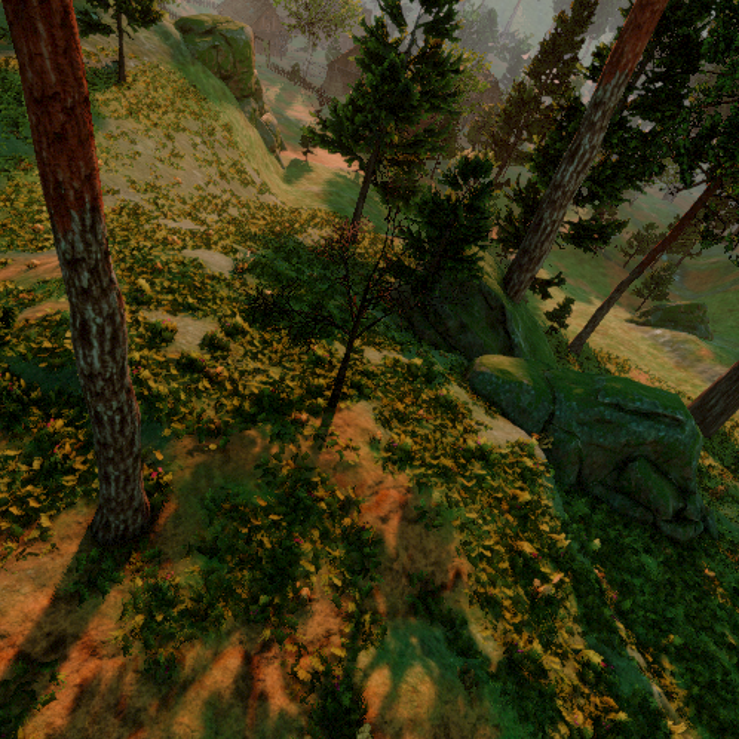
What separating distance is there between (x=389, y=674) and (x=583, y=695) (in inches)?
147

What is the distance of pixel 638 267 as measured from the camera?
3129cm

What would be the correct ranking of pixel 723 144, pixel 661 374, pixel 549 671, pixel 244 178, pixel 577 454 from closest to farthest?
pixel 549 671 < pixel 577 454 < pixel 723 144 < pixel 244 178 < pixel 661 374

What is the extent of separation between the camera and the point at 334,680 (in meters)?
7.67

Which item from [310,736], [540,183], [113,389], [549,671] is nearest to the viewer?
[113,389]

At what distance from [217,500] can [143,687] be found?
3.00 m

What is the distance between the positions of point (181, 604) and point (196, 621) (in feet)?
1.15

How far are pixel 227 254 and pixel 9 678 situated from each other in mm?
14835

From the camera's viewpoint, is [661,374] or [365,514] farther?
[661,374]

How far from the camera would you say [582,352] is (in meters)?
36.4

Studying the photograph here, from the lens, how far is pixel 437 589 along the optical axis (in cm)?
946

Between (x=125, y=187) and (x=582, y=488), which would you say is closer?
(x=582, y=488)

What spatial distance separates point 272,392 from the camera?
11407 mm

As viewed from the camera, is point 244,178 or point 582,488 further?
point 244,178

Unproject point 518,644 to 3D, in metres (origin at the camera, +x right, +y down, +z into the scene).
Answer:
(2.74, 5.05, 9.05)

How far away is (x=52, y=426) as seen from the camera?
963 centimetres

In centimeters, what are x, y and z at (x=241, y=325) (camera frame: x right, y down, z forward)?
(-369, -128, 1351)

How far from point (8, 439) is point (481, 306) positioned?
19.6m

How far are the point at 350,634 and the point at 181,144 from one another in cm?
2958

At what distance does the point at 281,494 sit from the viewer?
31.5 feet

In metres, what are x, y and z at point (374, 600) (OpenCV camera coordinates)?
(0.08, 4.20, 8.92)

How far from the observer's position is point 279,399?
11.5 meters

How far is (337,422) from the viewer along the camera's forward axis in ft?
37.8
